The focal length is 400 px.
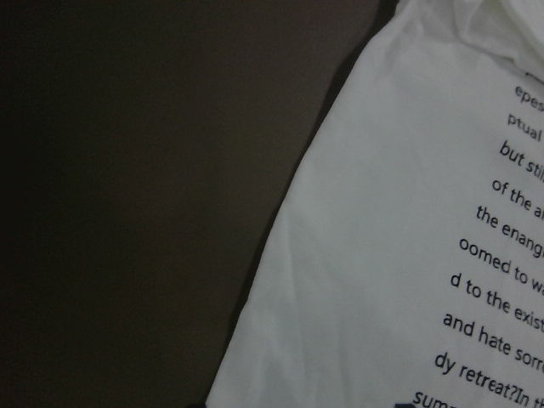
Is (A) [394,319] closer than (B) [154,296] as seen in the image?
No

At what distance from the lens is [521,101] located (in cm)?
25.2

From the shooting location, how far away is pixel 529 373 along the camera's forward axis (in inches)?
8.93

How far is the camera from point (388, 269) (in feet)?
0.688

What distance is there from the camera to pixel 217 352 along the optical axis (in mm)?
180

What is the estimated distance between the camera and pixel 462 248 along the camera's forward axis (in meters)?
0.227

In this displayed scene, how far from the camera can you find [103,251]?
169 mm

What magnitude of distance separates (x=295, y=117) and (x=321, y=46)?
1.70 inches

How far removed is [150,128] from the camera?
0.587 ft

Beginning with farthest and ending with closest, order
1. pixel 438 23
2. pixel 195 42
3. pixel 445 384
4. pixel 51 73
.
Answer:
pixel 438 23
pixel 445 384
pixel 195 42
pixel 51 73

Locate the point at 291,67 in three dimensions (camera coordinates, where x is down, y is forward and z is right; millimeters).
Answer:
(-72, 204, 10)

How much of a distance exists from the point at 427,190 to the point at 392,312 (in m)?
0.071

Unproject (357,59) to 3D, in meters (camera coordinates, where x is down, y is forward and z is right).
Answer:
(-0.081, 0.217, 0.047)

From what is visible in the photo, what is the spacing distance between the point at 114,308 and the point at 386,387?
0.450ft

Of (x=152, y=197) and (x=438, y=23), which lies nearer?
(x=152, y=197)

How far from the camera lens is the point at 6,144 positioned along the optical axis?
0.525 ft

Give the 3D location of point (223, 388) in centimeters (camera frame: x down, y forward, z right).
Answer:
(8.2, 17.8, -2.2)

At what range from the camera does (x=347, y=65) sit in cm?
21.4

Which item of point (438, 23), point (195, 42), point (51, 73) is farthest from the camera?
point (438, 23)

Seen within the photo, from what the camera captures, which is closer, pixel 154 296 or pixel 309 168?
pixel 154 296

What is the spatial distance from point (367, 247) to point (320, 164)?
5.0cm

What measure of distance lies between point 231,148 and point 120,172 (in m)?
0.052

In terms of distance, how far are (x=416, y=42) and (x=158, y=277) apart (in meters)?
0.192
